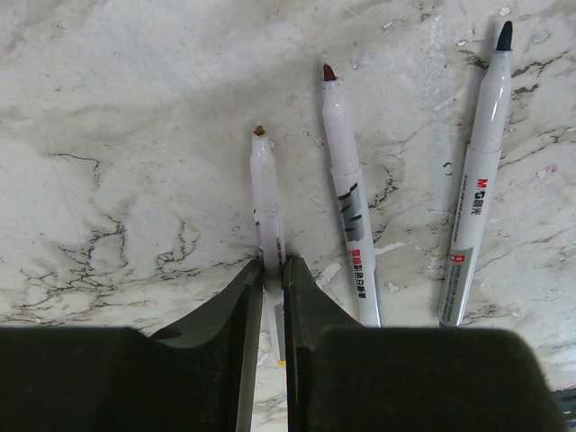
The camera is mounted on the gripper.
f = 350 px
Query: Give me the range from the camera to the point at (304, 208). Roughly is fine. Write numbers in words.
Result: one hundred thirty-two millimetres
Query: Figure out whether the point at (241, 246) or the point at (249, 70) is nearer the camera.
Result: the point at (249, 70)
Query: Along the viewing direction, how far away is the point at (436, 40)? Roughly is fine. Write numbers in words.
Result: ninety-seven millimetres
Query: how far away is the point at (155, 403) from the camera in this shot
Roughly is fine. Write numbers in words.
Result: forty millimetres
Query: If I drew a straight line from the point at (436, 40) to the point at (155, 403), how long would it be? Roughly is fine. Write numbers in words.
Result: one hundred six millimetres
